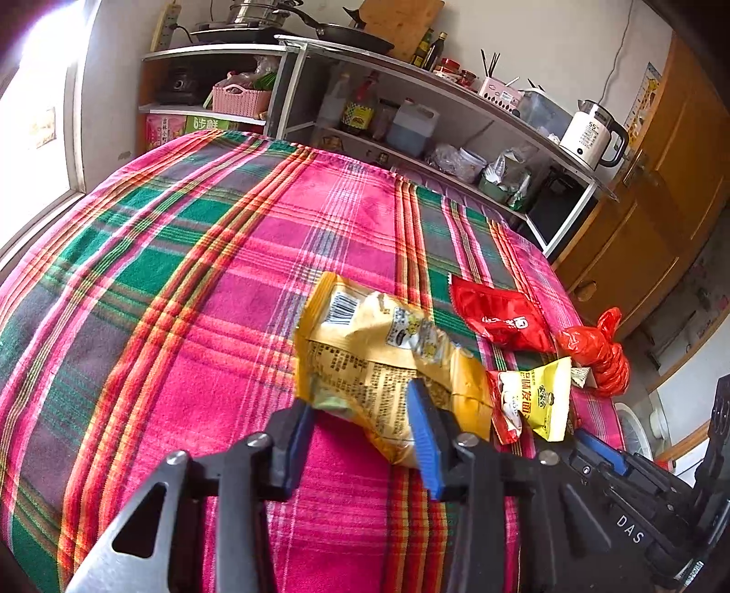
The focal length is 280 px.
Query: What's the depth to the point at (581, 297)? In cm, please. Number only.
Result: 97
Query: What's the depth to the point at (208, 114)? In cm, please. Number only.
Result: 69
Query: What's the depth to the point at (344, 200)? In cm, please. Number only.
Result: 26
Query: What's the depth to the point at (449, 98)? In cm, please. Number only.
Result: 87
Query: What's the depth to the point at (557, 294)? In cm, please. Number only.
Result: 31
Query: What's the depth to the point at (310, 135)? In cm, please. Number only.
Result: 100
